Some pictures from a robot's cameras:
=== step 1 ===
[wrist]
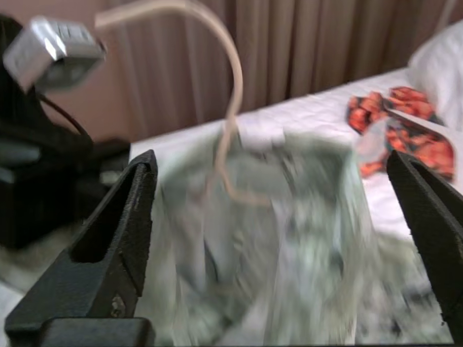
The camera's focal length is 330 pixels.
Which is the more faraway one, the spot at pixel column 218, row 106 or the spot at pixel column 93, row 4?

the spot at pixel column 218, row 106

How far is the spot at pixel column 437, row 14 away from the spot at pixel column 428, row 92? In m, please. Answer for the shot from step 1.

0.70 metres

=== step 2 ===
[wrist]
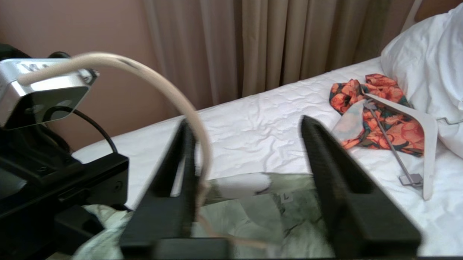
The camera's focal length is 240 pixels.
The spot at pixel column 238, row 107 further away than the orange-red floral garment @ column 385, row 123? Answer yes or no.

yes

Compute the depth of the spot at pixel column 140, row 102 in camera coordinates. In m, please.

1.61 metres

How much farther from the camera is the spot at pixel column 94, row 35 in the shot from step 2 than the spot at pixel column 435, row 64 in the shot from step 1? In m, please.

0.31 metres

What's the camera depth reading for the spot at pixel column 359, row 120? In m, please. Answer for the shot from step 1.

0.95 metres

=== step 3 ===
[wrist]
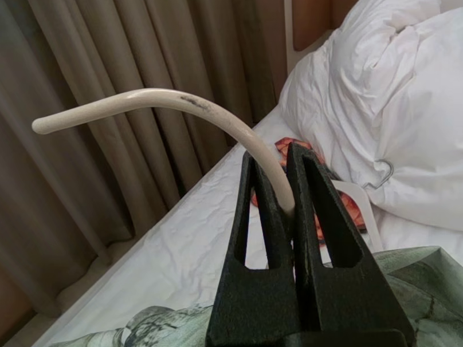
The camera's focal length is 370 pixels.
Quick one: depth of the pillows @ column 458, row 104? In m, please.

0.80 metres

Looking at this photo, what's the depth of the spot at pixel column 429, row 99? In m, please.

0.83 metres

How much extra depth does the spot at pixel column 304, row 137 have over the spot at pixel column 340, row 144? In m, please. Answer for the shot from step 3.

0.18 metres

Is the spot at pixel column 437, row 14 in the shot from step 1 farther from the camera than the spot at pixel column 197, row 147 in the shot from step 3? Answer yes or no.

no

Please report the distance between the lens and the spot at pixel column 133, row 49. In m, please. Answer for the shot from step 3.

1.51 metres

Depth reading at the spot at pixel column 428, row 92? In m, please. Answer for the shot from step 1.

0.98 metres

